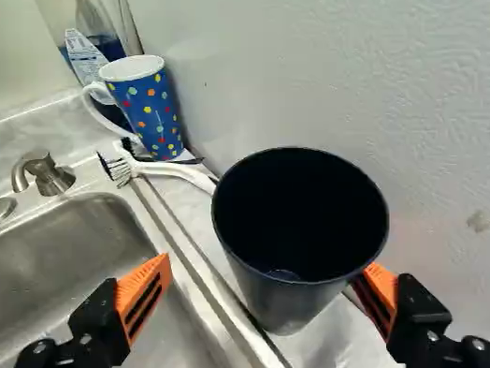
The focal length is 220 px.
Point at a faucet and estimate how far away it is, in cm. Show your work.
Location: (53, 180)
Endpoints: (18, 160), (58, 194)
Size in pixels = sqrt((58 - 18)^2 + (194 - 160)^2) = 52 px
True size ≈ 7.5 cm
Distance from the camera = focal length * true size / size in pixels = 220 * 7.5 / 52 = 31.7 cm
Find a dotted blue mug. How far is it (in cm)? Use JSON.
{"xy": [136, 83], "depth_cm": 28.7}
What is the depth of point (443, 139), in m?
0.102
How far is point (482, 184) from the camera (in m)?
0.099
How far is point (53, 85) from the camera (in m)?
0.366
